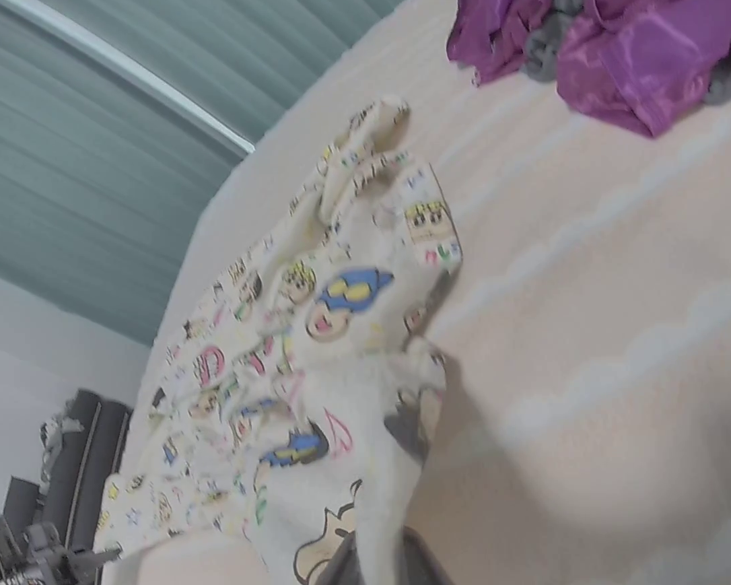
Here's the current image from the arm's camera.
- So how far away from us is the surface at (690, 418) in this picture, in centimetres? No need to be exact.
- 9 cm
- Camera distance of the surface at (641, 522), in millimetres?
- 79 mm
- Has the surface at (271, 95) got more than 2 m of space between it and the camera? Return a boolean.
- False
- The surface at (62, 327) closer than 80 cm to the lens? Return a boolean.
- False
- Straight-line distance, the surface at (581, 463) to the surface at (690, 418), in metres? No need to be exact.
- 0.04 m
